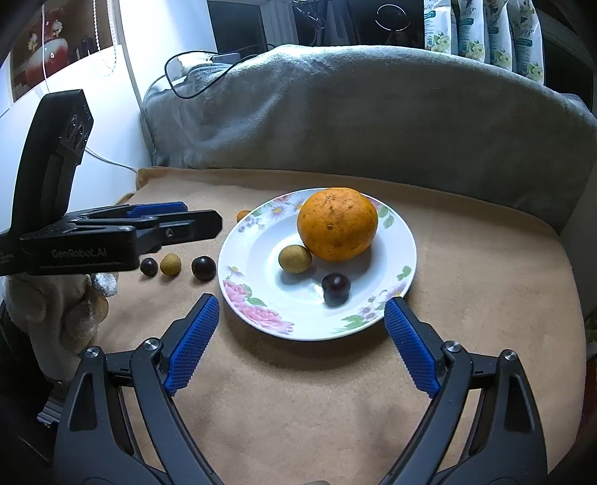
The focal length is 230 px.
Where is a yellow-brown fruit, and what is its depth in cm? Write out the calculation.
Position in the image: (336, 223)
Opposite edges: (302, 241), (373, 205)
Apparent size = sqrt((373 - 302)^2 + (241 - 205)^2) = 80 px
Actual size ≈ 6.8 cm
Distance from the camera = focal length * actual size / apparent size = 230 * 6.8 / 80 = 19.6 cm
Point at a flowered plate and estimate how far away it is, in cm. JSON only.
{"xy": [280, 303], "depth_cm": 18.5}
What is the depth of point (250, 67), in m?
0.246
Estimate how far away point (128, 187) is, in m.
0.431
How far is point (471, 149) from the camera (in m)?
0.194
